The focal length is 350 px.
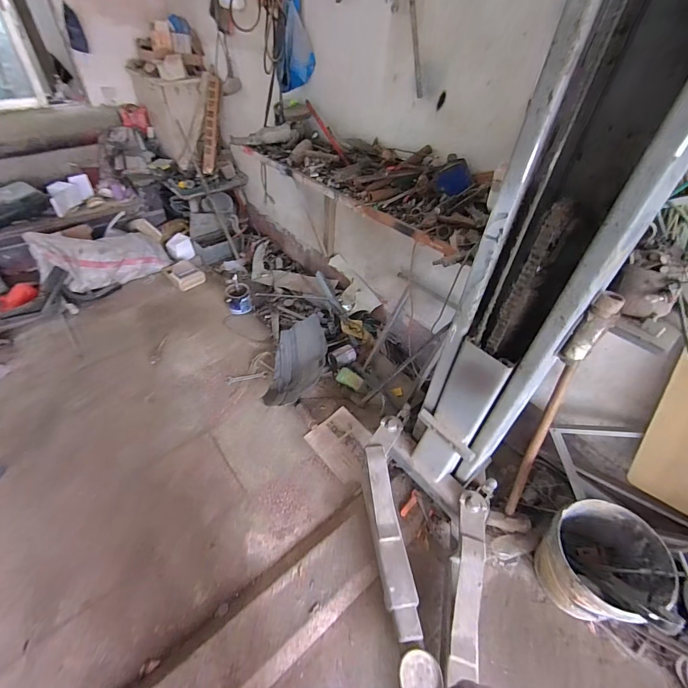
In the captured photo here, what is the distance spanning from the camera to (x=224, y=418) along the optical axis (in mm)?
1775

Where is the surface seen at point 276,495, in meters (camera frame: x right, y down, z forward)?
(-0.297, 0.648, 1.537)

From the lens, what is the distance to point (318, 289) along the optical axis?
7.679 feet

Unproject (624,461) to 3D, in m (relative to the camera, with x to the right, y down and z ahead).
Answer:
(1.028, 0.425, 1.374)

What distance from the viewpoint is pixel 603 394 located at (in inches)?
53.35

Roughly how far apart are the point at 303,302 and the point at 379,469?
130.7 cm

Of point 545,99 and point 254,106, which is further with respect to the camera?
point 254,106

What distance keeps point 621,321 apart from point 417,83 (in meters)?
1.159

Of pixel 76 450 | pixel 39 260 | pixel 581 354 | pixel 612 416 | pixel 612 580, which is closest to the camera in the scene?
pixel 581 354

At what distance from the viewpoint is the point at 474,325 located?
1.061m

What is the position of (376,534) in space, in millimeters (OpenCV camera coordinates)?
(114, 700, 1349)

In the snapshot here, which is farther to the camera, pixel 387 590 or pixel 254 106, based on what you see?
pixel 254 106

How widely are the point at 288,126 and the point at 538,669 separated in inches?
97.12

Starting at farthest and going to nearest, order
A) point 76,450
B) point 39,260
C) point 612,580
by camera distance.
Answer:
point 39,260
point 76,450
point 612,580

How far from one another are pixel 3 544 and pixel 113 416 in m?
0.595

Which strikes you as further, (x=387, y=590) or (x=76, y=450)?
(x=76, y=450)

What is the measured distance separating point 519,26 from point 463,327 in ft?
3.162

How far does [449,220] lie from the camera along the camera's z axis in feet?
3.970

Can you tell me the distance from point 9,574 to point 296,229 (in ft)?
7.507

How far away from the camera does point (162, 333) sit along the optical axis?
2119mm

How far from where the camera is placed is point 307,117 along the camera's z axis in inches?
71.37

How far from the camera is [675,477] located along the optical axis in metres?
1.189

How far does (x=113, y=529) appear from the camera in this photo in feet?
4.692
